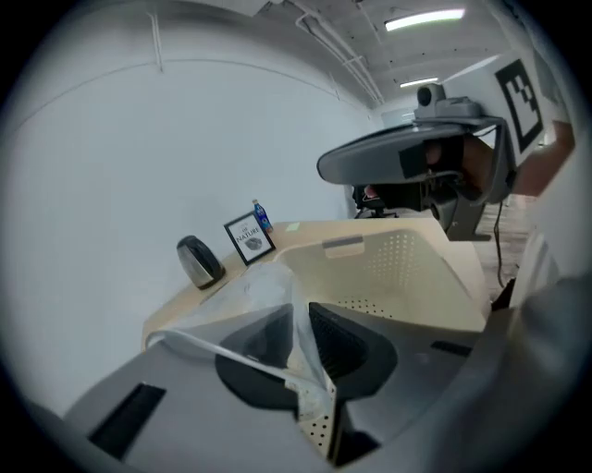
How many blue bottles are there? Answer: One blue bottle
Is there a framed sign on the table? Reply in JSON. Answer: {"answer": "yes"}
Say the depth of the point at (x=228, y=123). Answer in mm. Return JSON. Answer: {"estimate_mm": 670}
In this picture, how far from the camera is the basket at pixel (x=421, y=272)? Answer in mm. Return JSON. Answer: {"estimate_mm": 167}
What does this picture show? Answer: A fisheye view from a gripper holding a piece of whitish, see-through material by a perforated cream basket on a table, with a few objects near a white wall and another handheld device at the right.
